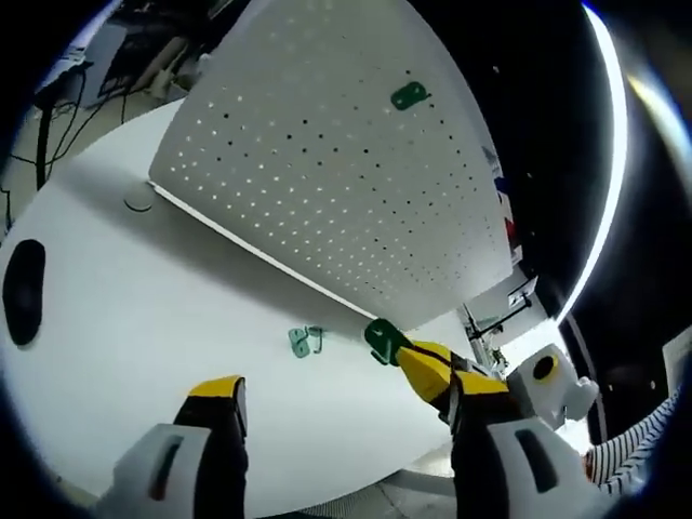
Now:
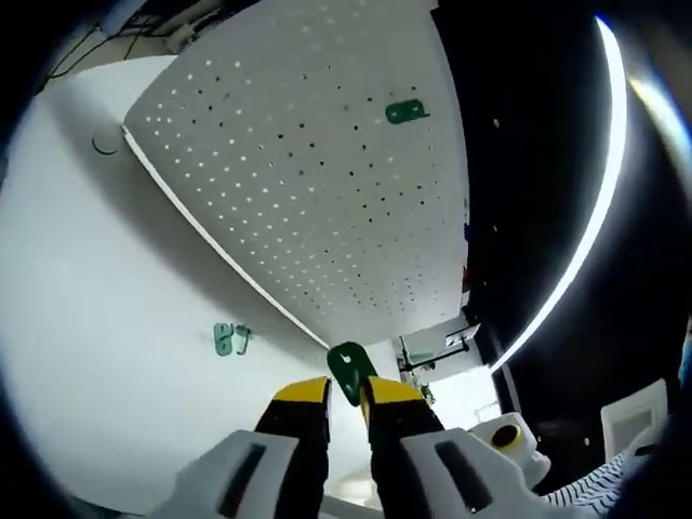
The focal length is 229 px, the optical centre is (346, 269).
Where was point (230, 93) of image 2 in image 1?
[244, 124]
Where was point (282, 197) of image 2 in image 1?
[323, 202]
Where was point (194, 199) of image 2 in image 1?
[241, 225]
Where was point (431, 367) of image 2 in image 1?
[499, 329]
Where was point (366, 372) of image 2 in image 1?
moved
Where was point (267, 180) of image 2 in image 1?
[304, 191]
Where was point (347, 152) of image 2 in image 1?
[369, 147]
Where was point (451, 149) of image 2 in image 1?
[462, 117]
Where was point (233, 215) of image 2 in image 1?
[281, 230]
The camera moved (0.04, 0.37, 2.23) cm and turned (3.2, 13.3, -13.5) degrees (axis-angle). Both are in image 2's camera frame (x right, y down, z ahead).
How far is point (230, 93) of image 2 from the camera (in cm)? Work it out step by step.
Same point in image 1: (244, 124)
Lens distortion: too large to triangulate
Depth by eye ≈ 16.3 cm
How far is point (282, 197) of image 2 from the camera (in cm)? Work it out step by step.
Same point in image 1: (323, 202)
Lens distortion: small
With the camera's turn undone = (323, 202) rotated by (-3.2, -13.3, 13.5) degrees = (284, 203)
Shift in y = 203 - 197 = 6 px, too small to triangulate
Depth by eye ≈ 27.0 cm
